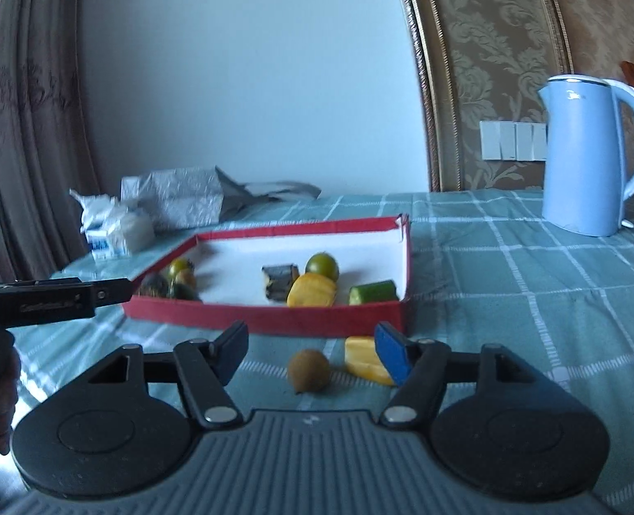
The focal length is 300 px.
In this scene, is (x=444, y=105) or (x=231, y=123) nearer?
(x=444, y=105)

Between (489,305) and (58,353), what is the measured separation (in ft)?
1.525

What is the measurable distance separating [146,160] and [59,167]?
35.7cm

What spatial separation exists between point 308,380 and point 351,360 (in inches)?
1.36

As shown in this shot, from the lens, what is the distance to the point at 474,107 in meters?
0.557

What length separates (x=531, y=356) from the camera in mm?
179

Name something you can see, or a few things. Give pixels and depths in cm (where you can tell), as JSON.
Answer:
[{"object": "brown fruit", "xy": [308, 375], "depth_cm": 18.5}, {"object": "blue kettle", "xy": [589, 154]}]

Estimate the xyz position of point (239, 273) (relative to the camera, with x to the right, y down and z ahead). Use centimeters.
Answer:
(-9.8, 2.0, 37.8)

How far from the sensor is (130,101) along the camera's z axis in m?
0.860

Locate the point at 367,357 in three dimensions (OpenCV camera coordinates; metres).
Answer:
(0.033, 0.065, 0.191)

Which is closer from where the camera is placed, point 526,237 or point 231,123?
point 526,237

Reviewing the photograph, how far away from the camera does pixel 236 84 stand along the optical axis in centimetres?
75.3

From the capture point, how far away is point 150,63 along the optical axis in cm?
78.1

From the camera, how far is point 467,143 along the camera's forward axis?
597mm

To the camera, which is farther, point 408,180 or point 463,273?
point 408,180

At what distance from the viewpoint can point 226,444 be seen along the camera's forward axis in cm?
4.7

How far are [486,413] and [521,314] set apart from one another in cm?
22.2

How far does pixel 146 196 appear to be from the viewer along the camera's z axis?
602mm
